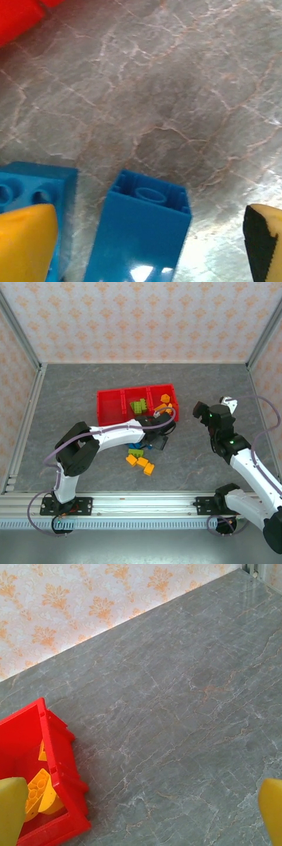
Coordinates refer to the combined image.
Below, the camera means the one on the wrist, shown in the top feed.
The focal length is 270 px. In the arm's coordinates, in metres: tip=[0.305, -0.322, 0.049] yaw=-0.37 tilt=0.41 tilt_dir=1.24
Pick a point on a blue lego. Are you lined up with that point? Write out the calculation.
Blue lego: pixel (140, 235)
Going straight down, the gripper lands at: (146, 218)
Gap right in the picture ≈ -0.002 m
Gap up in the picture ≈ -0.006 m
Picture right, in the arm's axes = (cos(yaw), sin(yaw)) = (cos(-0.37), sin(-0.37)) = (0.932, -0.362)
Picture up, in the arm's axes = (-sin(yaw), cos(yaw)) = (0.362, 0.932)
Move = gap right × picture right + gap up × picture up = -0.002 × (0.932, -0.362) + (-0.006) × (0.362, 0.932) = (-0.004, -0.005) m
Target = tip + move = (0.305, -0.322) + (-0.004, -0.005) = (0.301, -0.327) m
Distance to move = √((-0.004)² + (-0.005)²) = 0.006 m
Lined up (within 0.02 m)? 0.006 < 0.02, so yes
